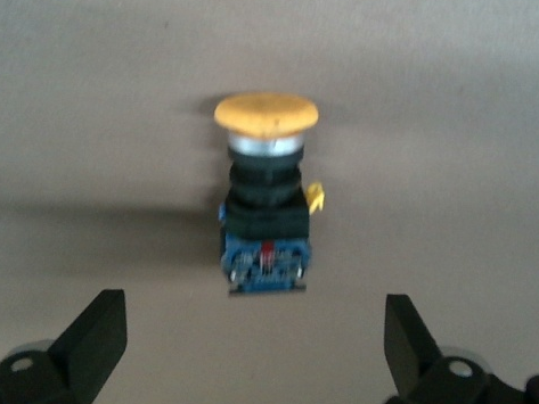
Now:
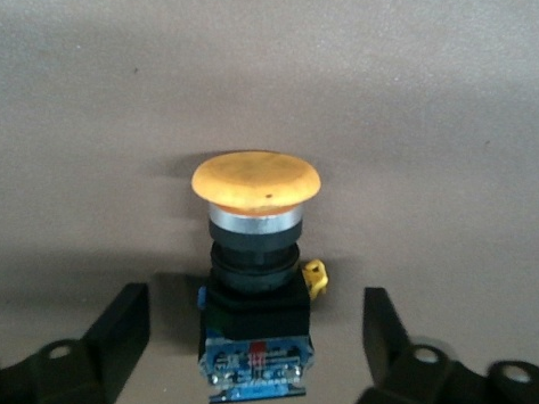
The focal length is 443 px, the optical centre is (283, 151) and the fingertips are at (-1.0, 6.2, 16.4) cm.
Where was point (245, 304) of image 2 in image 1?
[257, 213]
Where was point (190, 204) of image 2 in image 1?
[213, 137]
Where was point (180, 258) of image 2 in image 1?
[204, 183]
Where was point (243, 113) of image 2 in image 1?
[254, 61]
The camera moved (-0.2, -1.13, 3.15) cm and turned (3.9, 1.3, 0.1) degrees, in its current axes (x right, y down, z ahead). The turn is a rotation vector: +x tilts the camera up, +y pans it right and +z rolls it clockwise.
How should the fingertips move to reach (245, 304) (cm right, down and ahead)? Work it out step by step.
In image 1: (257, 213)
Lens distortion: small
With the camera's turn undone = (257, 213) rotated by (-3.9, -1.3, -0.1) degrees = (247, 244)
Disparity in y = 244 − 304 = -60 px
Pixels from centre = 244 − 151 = 93 px
Depth = (focal length × move down − pixels from centre × move ahead) ÷ disparity = (443 × (-1.13) − 93 × 3.15) ÷ (-60) = (-500.59 − 292.95) ÷ (-60) = -793.54 ÷ (-60) = 13.2 cm
Right of the camera = (x − centre x) × depth ÷ focal length = (245 − 283) × 13.2 ÷ 443 = -1.1 cm
Down from the camera = (y − centre y) × depth ÷ focal length = (304 − 151) × 13.2 ÷ 443 = 4.6 cm
From the fingertips = (right, down, depth) − fingertips = (-1.1, 4.6, 13.2) − (-1.0, 6.2, 16.4) = (-0.1, -1.6, -3.2) cm
Between the fingers? no
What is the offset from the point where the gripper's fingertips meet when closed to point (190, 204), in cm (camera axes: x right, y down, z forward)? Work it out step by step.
In image 1: (213, 137)
Lens distortion: small
With the camera's turn undone = (213, 137) rotated by (-3.9, -1.3, -0.1) degrees = (203, 167)
Disparity in y = 167 − 204 = -37 px
Pixels from centre = 167 − 151 = 16 px
Depth = (focal length × move down − pixels from centre × move ahead) ÷ disparity = (443 × (-1.13) − 16 × 3.15) ÷ (-37) = (-500.59 − 50.4) ÷ (-37) = -550.99 ÷ (-37) = 14.9 cm
Right of the camera = (x − centre x) × depth ÷ focal length = (190 − 283) × 14.9 ÷ 443 = -3.1 cm
Down from the camera = (y − centre y) × depth ÷ focal length = (204 − 151) × 14.9 ÷ 443 = 1.8 cm
From the fingertips = (right, down, depth) − fingertips = (-3.1, 1.8, 14.9) − (-1.0, 6.2, 16.4) = (-2.1, -4.4, -1.5) cm
Between the fingers? no
